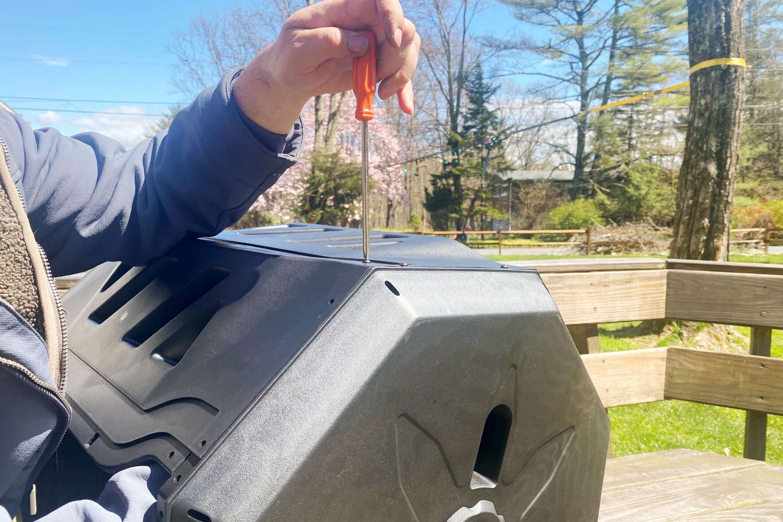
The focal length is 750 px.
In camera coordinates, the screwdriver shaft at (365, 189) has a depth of 80.9 centimeters.
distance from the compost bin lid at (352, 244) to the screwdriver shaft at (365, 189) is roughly 15.5 centimeters
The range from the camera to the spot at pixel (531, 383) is 84.0 centimeters.
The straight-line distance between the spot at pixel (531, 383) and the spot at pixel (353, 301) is 22.6 centimeters.
